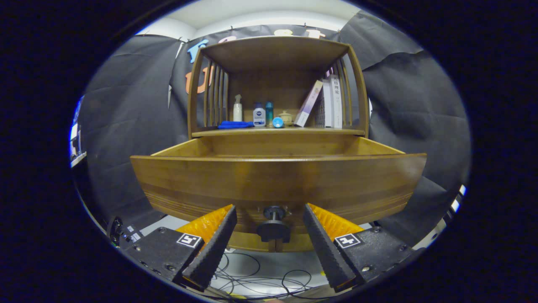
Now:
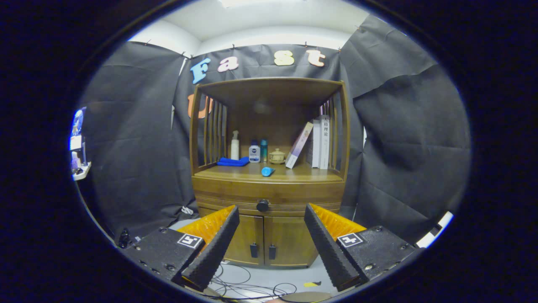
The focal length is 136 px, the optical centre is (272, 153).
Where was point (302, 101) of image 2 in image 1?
[308, 65]
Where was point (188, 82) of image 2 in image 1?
[185, 62]
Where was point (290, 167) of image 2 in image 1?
[301, 125]
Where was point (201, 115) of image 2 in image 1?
[200, 90]
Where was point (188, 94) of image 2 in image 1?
[185, 73]
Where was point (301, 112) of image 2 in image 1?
[307, 76]
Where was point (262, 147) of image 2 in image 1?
[267, 109]
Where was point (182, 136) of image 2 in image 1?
[179, 114]
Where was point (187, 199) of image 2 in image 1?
hidden
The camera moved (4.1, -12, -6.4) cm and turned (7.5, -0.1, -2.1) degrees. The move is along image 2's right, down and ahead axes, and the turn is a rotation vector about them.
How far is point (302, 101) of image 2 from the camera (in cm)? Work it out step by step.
In image 1: (308, 65)
Lens distortion: too large to triangulate
Depth ≈ 63.6 cm
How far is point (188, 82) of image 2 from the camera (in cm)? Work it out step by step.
In image 1: (185, 62)
Lens distortion: too large to triangulate
Depth ≈ 99.3 cm
